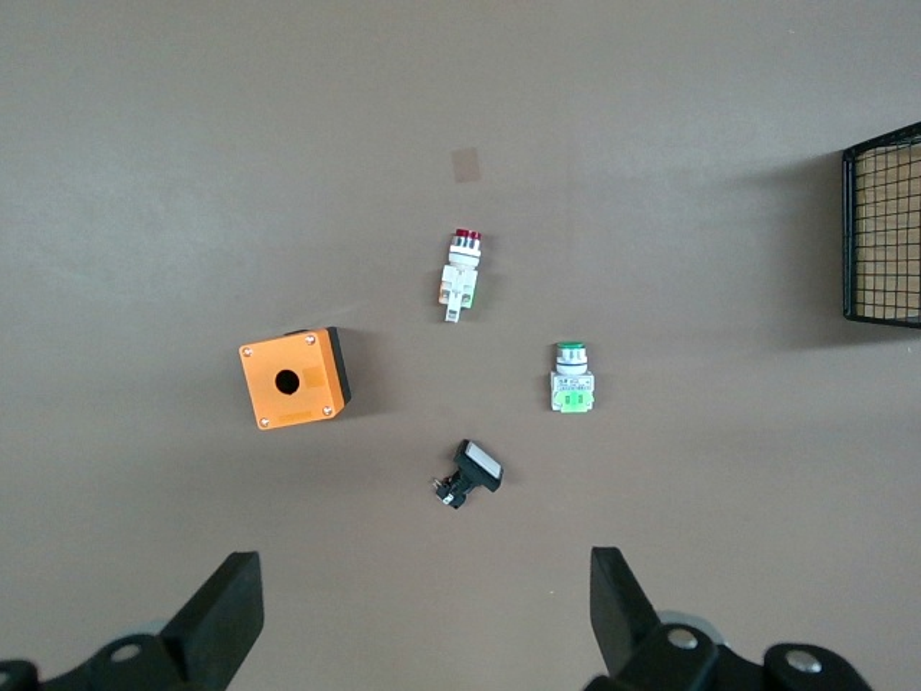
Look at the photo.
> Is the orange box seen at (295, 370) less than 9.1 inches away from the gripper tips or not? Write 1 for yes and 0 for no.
0
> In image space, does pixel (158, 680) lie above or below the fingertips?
below
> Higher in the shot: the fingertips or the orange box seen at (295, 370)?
the orange box seen at (295, 370)
